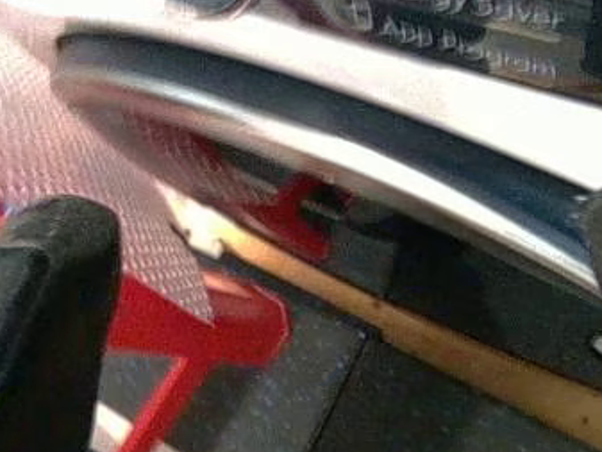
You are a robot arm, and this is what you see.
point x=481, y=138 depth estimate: 6.5 in.
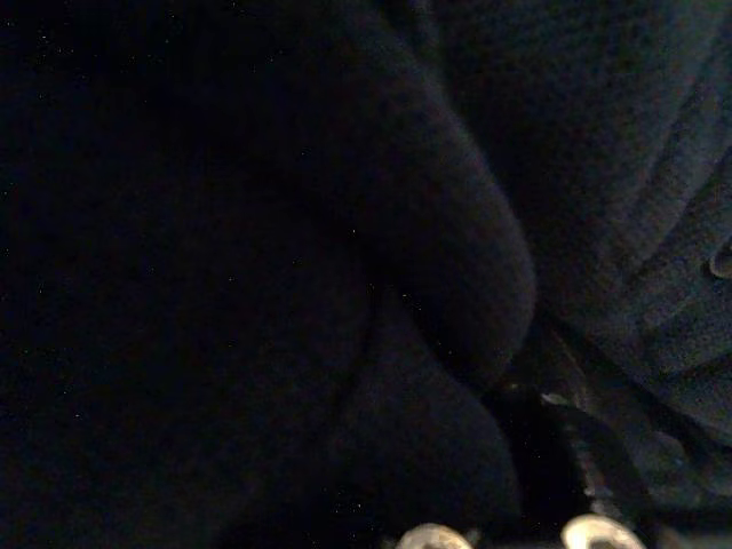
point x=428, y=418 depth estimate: 2.3 in.
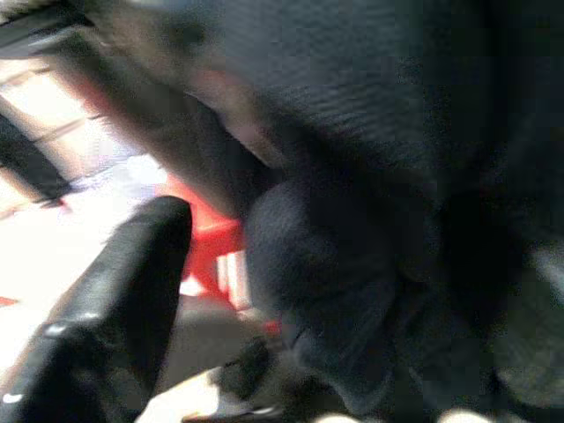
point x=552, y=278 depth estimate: 2.2 in.
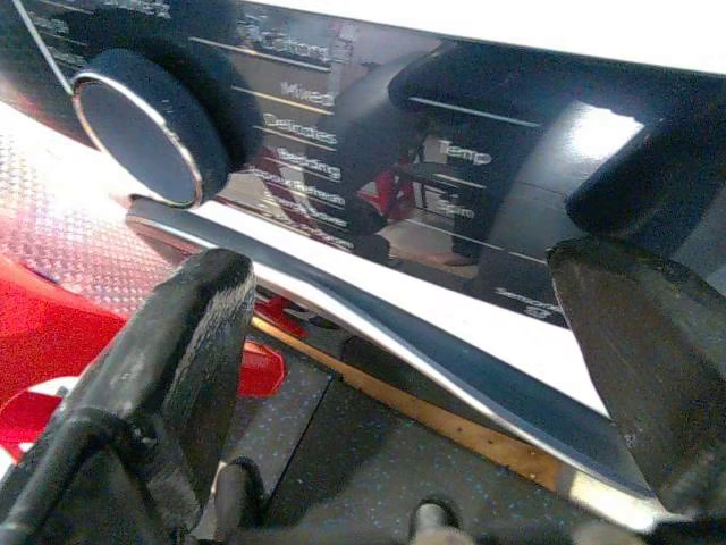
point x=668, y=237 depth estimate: 3.9 in.
